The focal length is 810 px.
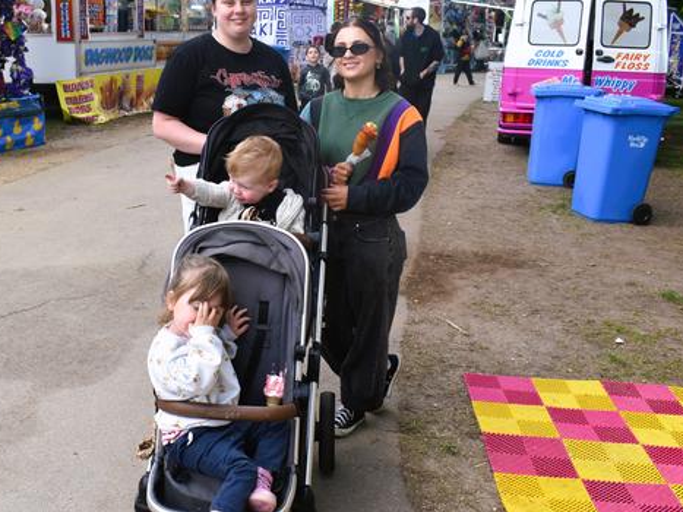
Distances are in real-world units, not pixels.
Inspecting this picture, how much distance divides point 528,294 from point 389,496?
3047 mm

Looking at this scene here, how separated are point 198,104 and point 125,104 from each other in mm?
13602

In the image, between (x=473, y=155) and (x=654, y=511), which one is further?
(x=473, y=155)

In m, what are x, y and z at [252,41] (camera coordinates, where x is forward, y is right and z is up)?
(3.73, -0.41, 0.98)

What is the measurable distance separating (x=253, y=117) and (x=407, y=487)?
169 centimetres

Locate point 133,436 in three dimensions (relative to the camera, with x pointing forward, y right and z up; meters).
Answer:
(3.74, -0.98, -0.85)

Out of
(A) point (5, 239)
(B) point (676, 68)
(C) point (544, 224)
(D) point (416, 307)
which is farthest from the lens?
(B) point (676, 68)

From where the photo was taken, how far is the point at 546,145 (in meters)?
10.2

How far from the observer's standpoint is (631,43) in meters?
11.4

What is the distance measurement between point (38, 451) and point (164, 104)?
1658 mm

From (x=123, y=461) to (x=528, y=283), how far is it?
380cm

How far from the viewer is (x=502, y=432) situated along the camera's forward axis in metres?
3.96

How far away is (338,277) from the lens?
3503 millimetres

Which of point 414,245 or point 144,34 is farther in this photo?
point 144,34

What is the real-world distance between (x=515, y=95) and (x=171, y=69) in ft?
30.3

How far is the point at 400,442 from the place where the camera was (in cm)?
383

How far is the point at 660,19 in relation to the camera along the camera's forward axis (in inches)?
449

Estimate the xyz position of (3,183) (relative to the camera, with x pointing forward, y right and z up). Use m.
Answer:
(9.32, -3.95, 0.85)

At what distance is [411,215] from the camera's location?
8.57 m

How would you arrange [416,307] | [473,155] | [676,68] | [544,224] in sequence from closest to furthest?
1. [416,307]
2. [544,224]
3. [473,155]
4. [676,68]

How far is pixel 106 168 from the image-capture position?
10.5m

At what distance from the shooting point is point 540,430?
157 inches
